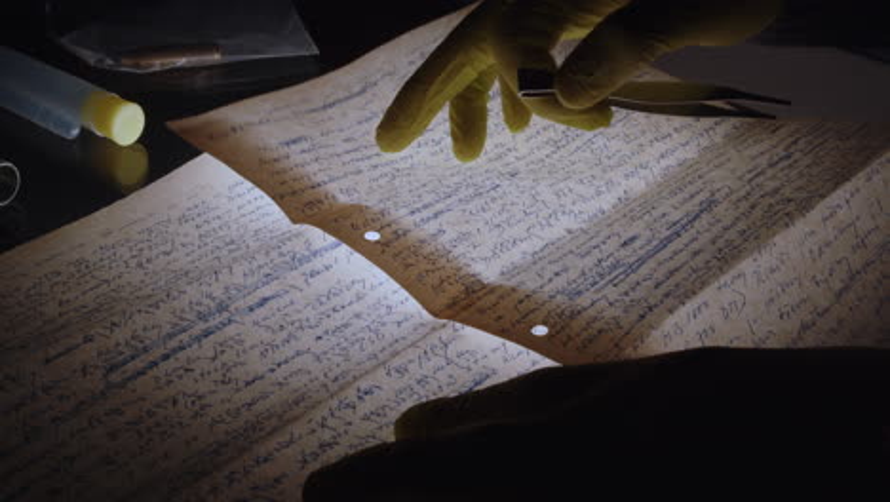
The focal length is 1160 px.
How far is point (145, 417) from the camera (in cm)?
42.9
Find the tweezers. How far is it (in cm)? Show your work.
Pixel: (664, 97)
Edges: (520, 84), (788, 105)
Apparent span = sqrt((788 - 520)^2 + (105 - 84)^2) = 269 px
Real span ≈ 11.8 cm
Depth = focal length * real span / apparent span = 1160 * 11.8 / 269 = 50.9 cm
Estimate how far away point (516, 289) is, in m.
0.485
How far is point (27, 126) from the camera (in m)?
0.597
